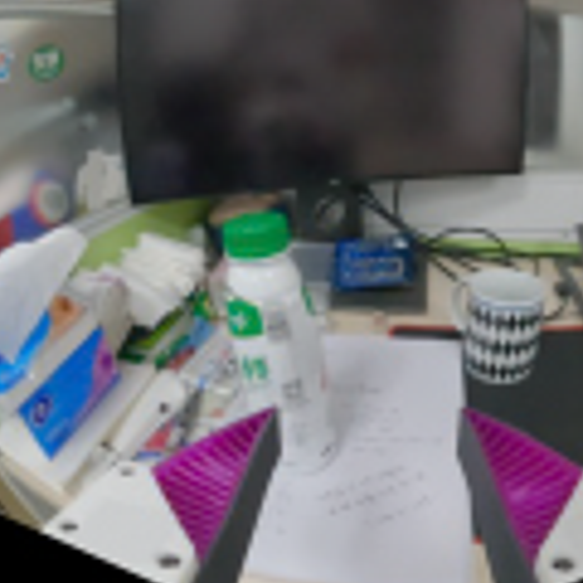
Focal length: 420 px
Q: Checking: how far is the surface at (556, 337) from my camera right now? Round it.
A: 19 inches
Q: From where the camera stands, is the surface at (478, 148) or the surface at (128, 371) closer?
A: The surface at (128, 371)
Q: What is the depth value of the surface at (293, 26)? Round it.
A: 21 inches
Q: Compute the depth of the surface at (439, 157) in camera coordinates. Round it.
A: 25 inches
Q: Measure how far the surface at (293, 26) and the surface at (478, 148) are from each other. Round it.
A: 14 inches
Q: Looking at this photo, is the surface at (313, 565) or the surface at (191, 429) farther from where the picture was taken?
A: The surface at (191, 429)
